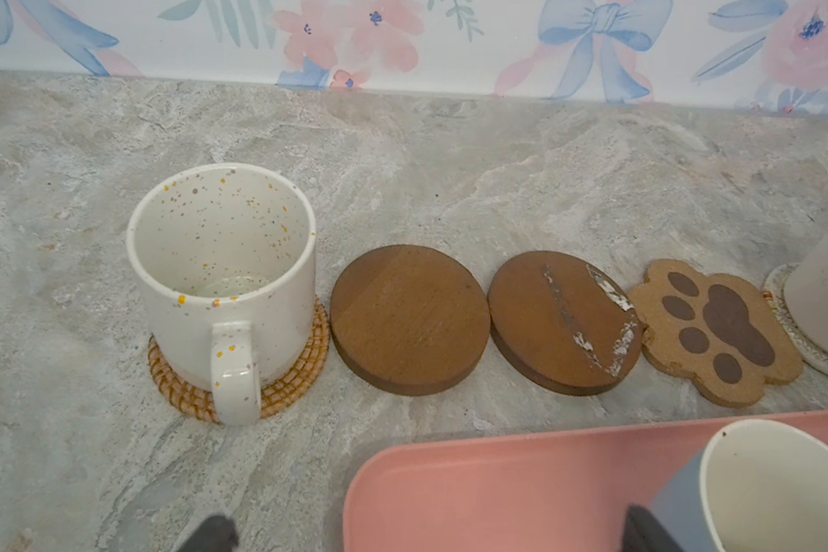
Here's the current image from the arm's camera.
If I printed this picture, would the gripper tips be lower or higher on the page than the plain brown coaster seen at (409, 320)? Lower
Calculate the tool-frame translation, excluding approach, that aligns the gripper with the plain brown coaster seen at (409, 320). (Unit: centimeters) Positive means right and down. -0.7, 12.4
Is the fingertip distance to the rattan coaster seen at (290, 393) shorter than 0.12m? No
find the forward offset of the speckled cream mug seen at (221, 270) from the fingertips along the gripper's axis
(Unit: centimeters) 23.3
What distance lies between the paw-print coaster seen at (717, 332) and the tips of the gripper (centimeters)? 37.3
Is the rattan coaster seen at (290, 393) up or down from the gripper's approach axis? down
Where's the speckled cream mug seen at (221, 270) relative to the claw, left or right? left
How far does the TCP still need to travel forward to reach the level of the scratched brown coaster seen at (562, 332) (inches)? 9.3
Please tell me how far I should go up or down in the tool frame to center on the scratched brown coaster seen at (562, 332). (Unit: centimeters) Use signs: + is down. 13.9
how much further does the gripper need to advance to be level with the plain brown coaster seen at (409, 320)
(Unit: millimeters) 230
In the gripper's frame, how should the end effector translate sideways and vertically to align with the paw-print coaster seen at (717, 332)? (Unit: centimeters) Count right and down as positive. 21.8, 15.6
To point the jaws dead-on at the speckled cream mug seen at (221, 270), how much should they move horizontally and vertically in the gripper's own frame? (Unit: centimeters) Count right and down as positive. -12.6, 9.1
